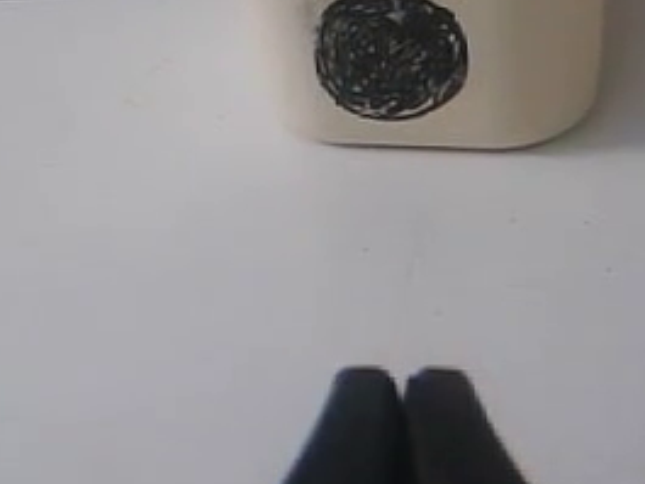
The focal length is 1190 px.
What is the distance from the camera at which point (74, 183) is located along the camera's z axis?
542mm

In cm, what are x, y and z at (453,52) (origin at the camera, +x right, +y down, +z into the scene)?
(5.4, -7.8, 48.7)

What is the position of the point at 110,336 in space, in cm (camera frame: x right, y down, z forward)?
(-7.7, 3.4, 44.6)

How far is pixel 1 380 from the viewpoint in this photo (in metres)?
0.43

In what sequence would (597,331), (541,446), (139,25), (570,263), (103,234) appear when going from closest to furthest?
(541,446), (597,331), (570,263), (103,234), (139,25)

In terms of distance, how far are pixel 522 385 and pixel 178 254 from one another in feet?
0.52

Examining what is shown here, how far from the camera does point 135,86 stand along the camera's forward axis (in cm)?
61.9

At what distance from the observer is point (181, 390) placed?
0.42 meters

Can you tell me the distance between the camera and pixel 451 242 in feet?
1.54

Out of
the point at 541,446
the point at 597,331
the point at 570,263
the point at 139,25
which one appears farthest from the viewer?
the point at 139,25

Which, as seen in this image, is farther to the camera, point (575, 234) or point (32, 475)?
point (575, 234)

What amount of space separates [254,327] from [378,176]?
109 mm

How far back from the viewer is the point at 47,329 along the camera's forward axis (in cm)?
45.5

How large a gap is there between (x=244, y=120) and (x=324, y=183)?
0.08 meters

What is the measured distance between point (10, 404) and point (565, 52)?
10.10 inches

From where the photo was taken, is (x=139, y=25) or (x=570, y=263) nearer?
(x=570, y=263)

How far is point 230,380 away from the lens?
41.7cm

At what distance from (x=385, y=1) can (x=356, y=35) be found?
0.071 feet

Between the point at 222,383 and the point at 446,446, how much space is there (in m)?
0.32

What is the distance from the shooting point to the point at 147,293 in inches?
18.37

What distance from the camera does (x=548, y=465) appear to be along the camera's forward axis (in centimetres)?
36.5

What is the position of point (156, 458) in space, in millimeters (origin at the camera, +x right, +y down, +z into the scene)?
(-52, 68, 389)

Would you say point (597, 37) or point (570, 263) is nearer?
point (570, 263)
